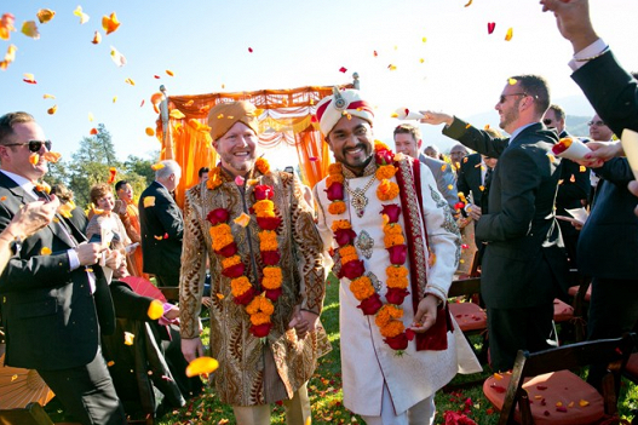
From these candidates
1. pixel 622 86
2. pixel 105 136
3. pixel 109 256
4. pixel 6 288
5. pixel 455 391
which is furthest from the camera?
pixel 105 136

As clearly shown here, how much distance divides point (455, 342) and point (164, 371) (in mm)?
2875

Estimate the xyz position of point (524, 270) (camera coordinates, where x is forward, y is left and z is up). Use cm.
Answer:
(324, -157, -45)

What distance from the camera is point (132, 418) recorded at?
4.10 meters

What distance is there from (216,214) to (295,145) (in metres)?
11.0

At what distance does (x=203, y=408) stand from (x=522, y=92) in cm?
417

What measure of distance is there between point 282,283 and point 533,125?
229 centimetres

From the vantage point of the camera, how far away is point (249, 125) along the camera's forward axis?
2.77m

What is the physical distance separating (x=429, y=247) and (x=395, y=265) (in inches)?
11.8

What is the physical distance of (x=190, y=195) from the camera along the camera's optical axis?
2.78m

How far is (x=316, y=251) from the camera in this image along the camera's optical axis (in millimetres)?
2847

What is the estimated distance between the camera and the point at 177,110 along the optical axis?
12.2m

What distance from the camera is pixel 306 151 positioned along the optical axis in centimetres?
1345

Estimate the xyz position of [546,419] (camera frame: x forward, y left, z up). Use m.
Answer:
(2.43, -1.31, -1.19)

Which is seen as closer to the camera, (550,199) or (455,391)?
(550,199)

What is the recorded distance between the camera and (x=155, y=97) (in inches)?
438

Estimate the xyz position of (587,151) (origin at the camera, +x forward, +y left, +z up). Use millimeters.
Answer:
(2627, -1652, 371)

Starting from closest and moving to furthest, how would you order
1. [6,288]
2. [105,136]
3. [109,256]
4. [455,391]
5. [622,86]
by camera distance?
[622,86] → [6,288] → [109,256] → [455,391] → [105,136]

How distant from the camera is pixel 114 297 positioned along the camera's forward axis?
3762 mm

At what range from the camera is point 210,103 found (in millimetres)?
12445

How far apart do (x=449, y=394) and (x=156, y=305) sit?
2.86 m
